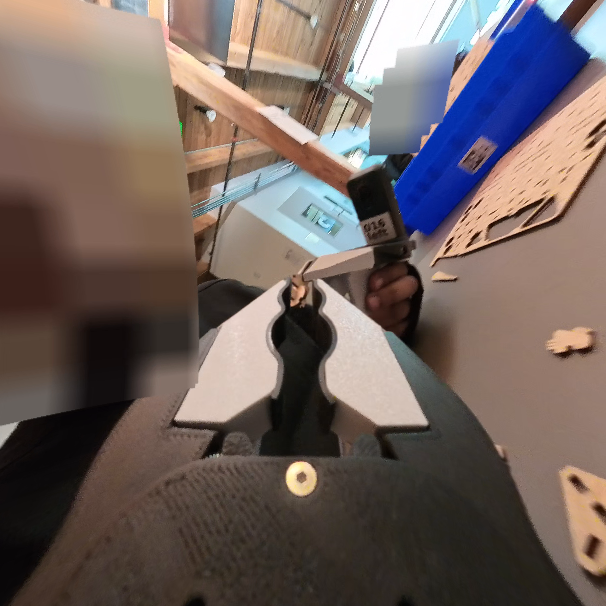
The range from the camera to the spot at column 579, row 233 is 15.7 centimeters.
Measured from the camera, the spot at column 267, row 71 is 389.5 centimeters away.
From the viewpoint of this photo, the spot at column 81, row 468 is 22.3 centimeters away.
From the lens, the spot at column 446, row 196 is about 42.4 centimeters away.
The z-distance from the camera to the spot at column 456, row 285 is 25.9 centimeters.
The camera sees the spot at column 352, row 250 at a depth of 19.9 centimeters.
